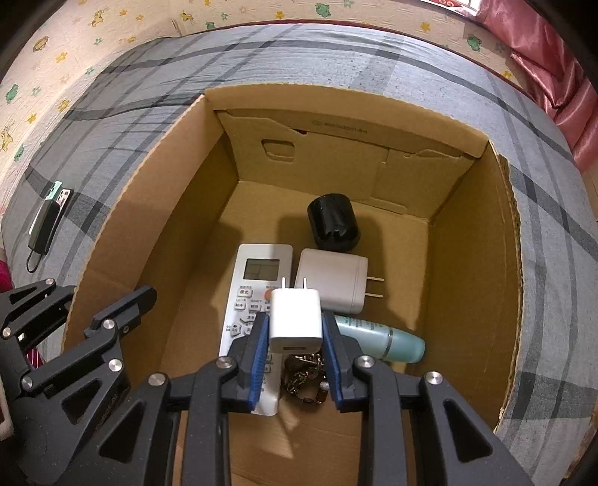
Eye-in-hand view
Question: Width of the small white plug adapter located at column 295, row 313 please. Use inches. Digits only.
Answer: 1.0

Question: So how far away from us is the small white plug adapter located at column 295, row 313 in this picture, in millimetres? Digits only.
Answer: 115

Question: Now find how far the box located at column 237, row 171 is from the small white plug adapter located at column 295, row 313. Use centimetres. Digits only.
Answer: 17.4

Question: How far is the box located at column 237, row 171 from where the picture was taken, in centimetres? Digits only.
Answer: 22.5

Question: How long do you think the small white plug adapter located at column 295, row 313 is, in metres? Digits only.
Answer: 0.037

